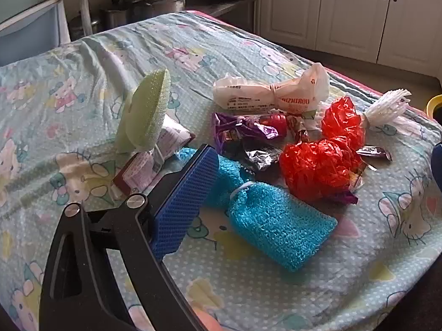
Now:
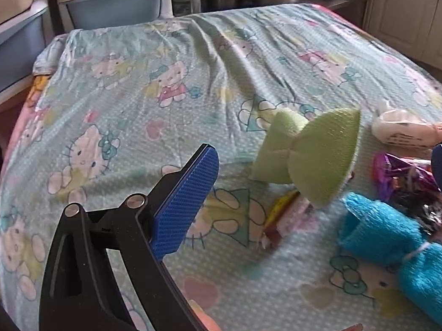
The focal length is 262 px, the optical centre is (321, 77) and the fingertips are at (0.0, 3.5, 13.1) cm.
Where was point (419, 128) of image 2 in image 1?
[254, 90]
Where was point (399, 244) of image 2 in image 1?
[221, 184]
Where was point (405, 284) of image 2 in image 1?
[232, 221]
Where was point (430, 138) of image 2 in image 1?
[268, 97]
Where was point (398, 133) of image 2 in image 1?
[235, 97]
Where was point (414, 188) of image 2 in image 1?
[239, 136]
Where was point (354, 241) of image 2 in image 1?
[187, 186]
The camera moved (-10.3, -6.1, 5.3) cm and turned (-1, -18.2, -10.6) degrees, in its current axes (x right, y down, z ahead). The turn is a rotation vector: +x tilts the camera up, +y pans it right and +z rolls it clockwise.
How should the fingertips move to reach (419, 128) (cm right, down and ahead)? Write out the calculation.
Same point in image 1: (254, 90)
Lens distortion: too large to triangulate
Estimated depth ≈ 30.9 cm
Right of the camera ≈ 12.4 cm
Down from the camera ≈ 6.5 cm
From the fingertips = (right, down, depth) − fingertips = (12.4, 6.5, 30.9) − (0.0, 3.5, 13.1) = (12.4, 3.0, 17.8) cm
If I closed now, would that point be between the fingertips? no
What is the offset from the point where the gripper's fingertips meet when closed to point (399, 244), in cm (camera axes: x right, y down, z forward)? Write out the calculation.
Same point in image 1: (221, 184)
Lens distortion: too large to triangulate
Estimated depth ≈ 18.1 cm
Right of the camera ≈ 6.6 cm
Down from the camera ≈ 14.1 cm
From the fingertips = (right, down, depth) − fingertips = (6.6, 14.1, 18.1) − (0.0, 3.5, 13.1) = (6.6, 10.6, 5.0) cm
If I closed now, would that point be between the fingertips? no
